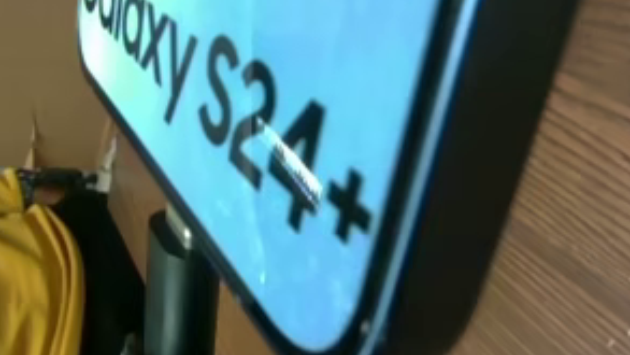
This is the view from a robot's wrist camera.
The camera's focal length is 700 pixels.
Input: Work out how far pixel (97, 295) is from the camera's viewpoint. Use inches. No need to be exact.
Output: Maybe 34 in.
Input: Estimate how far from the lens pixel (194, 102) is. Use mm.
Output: I'd say 65 mm.
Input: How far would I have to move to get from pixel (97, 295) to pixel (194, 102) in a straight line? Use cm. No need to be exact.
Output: roughly 86 cm
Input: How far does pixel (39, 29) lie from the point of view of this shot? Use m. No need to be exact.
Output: Maybe 0.81 m.
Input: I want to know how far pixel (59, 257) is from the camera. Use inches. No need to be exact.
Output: Roughly 34 in.
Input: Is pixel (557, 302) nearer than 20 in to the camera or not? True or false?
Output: True.
